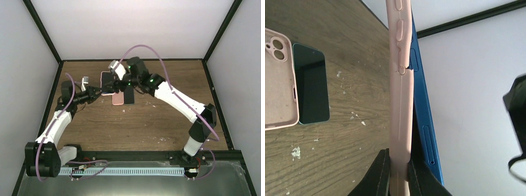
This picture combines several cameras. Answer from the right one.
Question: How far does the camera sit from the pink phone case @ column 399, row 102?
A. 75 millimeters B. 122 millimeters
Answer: A. 75 millimeters

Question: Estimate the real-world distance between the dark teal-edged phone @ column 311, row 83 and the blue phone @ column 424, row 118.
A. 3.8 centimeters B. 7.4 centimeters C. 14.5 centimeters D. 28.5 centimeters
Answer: D. 28.5 centimeters

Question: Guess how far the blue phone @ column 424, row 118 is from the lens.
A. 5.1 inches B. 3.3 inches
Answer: B. 3.3 inches

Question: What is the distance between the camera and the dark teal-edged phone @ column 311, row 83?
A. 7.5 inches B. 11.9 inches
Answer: B. 11.9 inches

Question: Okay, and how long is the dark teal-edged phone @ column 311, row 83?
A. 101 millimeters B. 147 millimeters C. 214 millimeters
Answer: B. 147 millimeters

